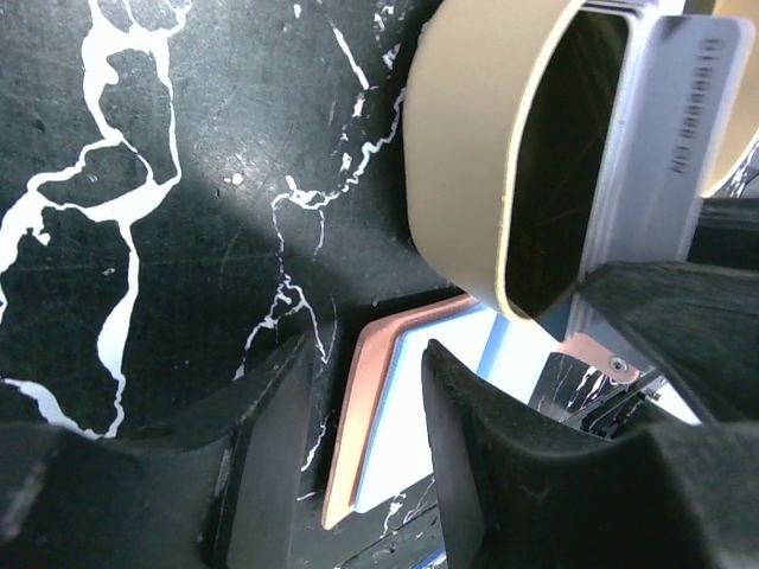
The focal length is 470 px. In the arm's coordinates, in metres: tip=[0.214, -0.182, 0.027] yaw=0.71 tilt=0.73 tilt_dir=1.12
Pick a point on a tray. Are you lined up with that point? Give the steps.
Tray: at (467, 154)
Where the gripper would land if lowered vertically: (340, 326)
Gap right in the image ≈ 0.014 m
Gap up in the image ≈ 0.066 m
Image right, in the arm's axes = (cos(yaw), sin(yaw)) = (cos(0.71), sin(0.71)) = (0.758, 0.652)
Image up, in the arm's axes = (-sin(yaw), cos(yaw)) = (-0.652, 0.758)
Move = gap right × image right + gap up × image up = 0.014 × (0.758, 0.652) + 0.066 × (-0.652, 0.758) = (-0.032, 0.059) m
Target = tip + move = (0.214, -0.182) + (-0.032, 0.059) = (0.182, -0.123) m
Length of the move = √((-0.032)² + 0.059²) = 0.067 m
Lined up (within 0.02 m)? 0.067 ≥ 0.02, so no
